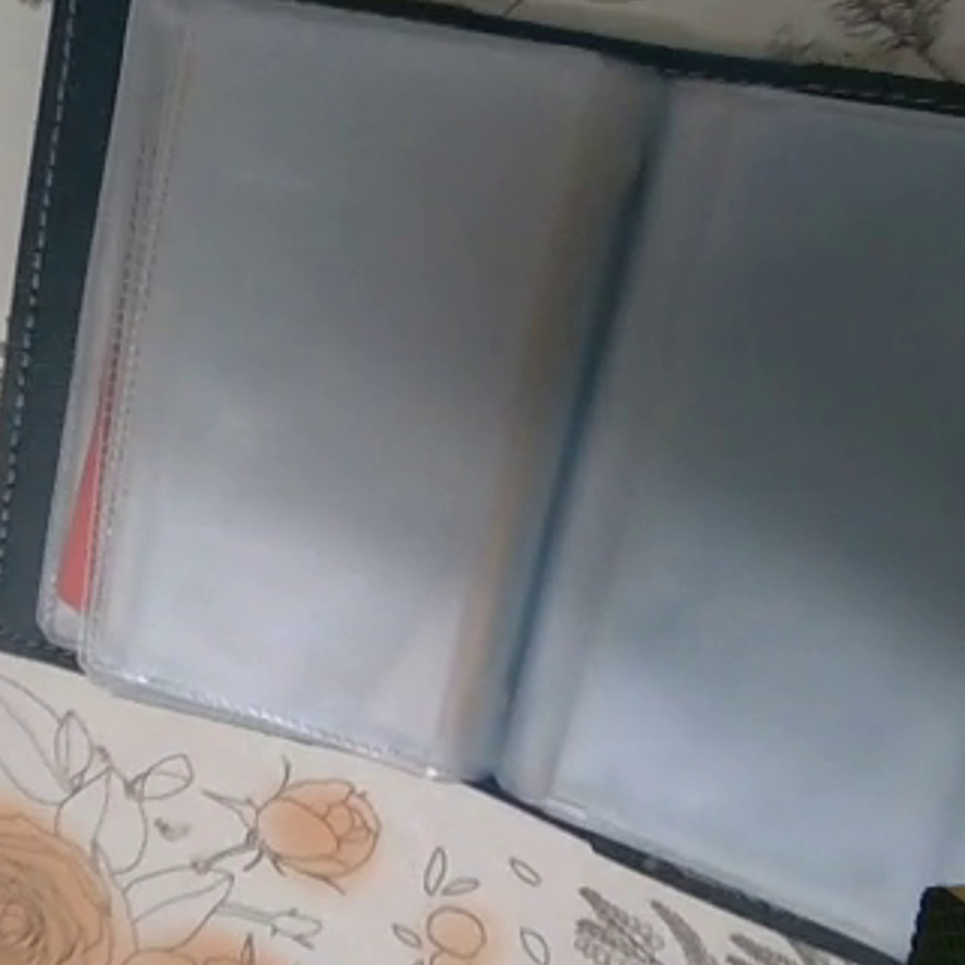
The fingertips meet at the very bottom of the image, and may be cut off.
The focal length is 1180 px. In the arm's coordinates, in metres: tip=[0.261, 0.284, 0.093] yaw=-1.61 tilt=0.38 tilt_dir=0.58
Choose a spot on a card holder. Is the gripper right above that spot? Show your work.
Card holder: at (665, 416)
Where the gripper would land: (495, 698)
Gap right in the image ~ 0.021 m
Gap up in the image ~ 0.039 m
Image right, in the arm's axes = (cos(yaw), sin(yaw)) = (cos(-1.61), sin(-1.61)) = (-0.039, -0.999)
Image up, in the arm's axes = (-sin(yaw), cos(yaw)) = (0.999, -0.039)
Move = gap right * image right + gap up * image up = 0.021 * (-0.039, -0.999) + 0.039 * (0.999, -0.039) = (0.038, -0.023) m
Goal = tip + move = (0.261, 0.284) + (0.038, -0.023) = (0.299, 0.261) m
Length of the move = sqrt(0.038**2 + (-0.023)**2) = 0.044 m
Lined up (within 0.02 m)? 0.044 >= 0.02, so no
